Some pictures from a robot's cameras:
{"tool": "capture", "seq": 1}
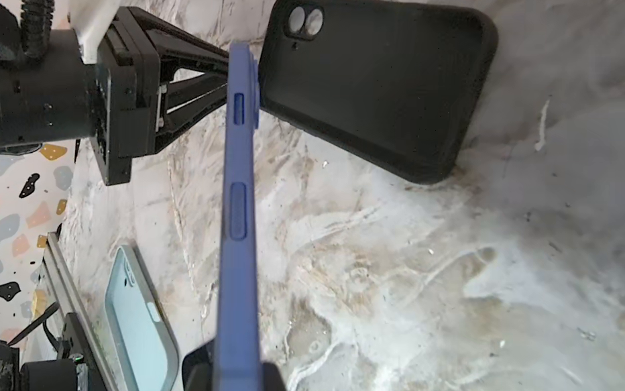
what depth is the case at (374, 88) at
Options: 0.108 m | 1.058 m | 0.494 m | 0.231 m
0.231 m
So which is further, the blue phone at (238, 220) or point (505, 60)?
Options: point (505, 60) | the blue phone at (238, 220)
point (505, 60)
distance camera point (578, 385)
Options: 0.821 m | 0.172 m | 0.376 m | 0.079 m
0.172 m
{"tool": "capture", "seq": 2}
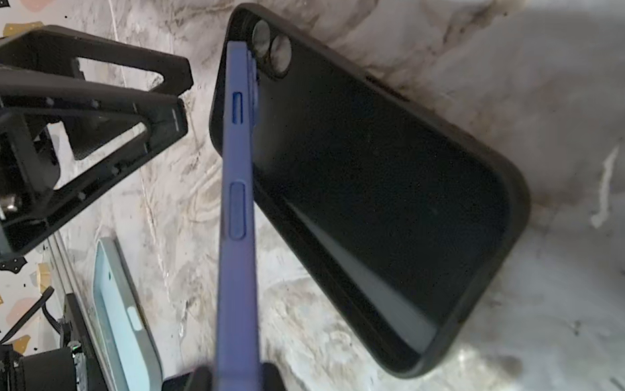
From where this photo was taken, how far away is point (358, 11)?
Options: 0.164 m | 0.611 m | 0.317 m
0.164 m
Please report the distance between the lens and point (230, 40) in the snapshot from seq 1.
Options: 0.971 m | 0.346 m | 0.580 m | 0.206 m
0.346 m
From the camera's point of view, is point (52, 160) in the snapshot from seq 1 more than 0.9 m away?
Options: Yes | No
No
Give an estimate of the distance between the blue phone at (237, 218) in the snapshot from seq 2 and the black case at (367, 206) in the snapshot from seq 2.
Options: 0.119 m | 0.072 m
0.072 m
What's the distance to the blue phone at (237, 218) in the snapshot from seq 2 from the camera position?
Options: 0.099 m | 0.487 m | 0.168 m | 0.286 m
0.099 m
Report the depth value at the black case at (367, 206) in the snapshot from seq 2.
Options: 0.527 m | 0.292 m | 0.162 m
0.162 m
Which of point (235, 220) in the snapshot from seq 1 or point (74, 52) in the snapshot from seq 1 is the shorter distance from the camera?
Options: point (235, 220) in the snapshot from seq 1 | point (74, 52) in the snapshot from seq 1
point (235, 220) in the snapshot from seq 1
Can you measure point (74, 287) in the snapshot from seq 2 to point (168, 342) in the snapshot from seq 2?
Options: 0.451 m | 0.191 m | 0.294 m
0.294 m
